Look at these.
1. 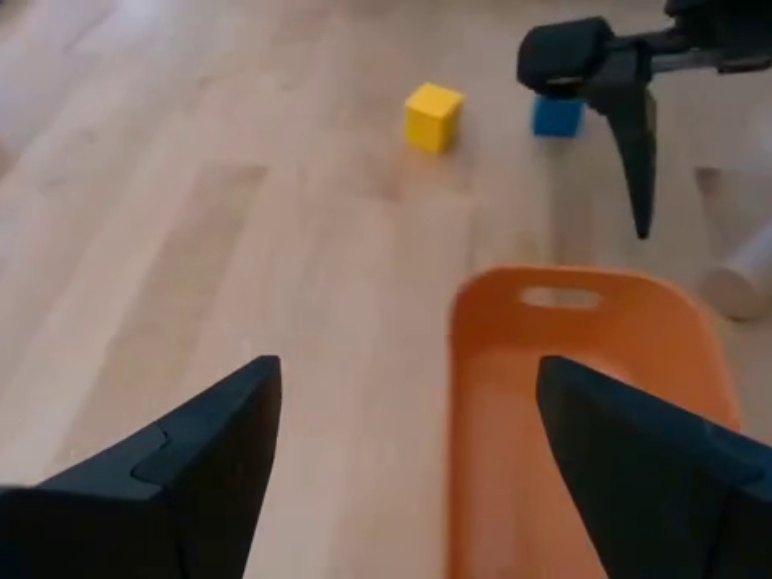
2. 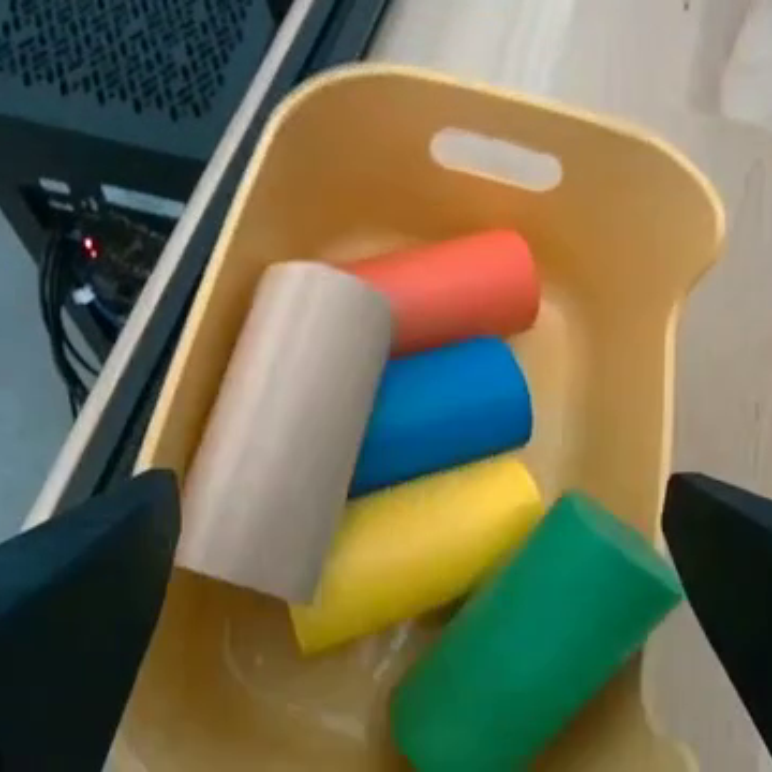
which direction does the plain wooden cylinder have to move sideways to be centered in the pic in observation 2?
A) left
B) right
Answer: B) right
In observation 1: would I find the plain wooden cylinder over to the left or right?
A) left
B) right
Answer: B) right
